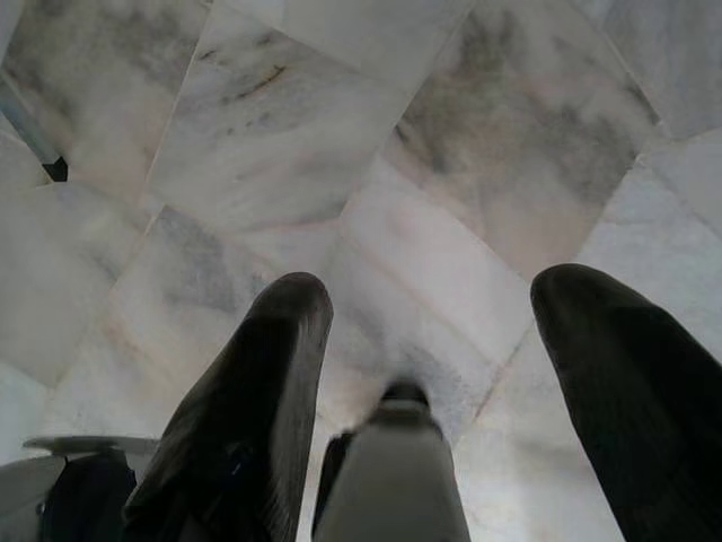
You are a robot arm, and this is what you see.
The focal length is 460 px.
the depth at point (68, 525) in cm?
About 29.5 cm from the camera.
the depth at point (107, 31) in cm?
About 73.0 cm from the camera.
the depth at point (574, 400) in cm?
About 8.7 cm from the camera.
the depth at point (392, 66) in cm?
About 67.4 cm from the camera.
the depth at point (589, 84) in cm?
About 64.3 cm from the camera.
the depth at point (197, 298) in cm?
About 67.7 cm from the camera.
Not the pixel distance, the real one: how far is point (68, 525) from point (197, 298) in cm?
Approximately 40.3 cm.
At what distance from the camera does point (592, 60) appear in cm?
Approximately 64.5 cm.
